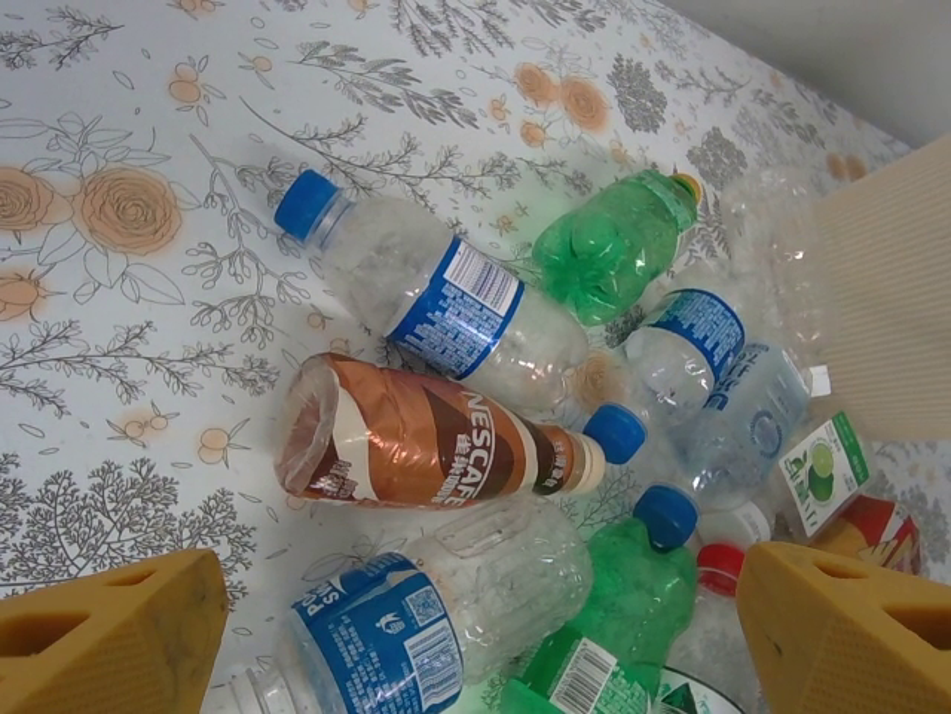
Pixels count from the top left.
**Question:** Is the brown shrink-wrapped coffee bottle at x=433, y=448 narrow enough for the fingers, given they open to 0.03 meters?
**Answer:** No

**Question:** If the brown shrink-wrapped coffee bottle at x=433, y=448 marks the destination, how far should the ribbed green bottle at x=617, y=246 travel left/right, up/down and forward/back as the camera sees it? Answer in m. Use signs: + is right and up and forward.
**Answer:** [-0.089, -0.092, -0.066]

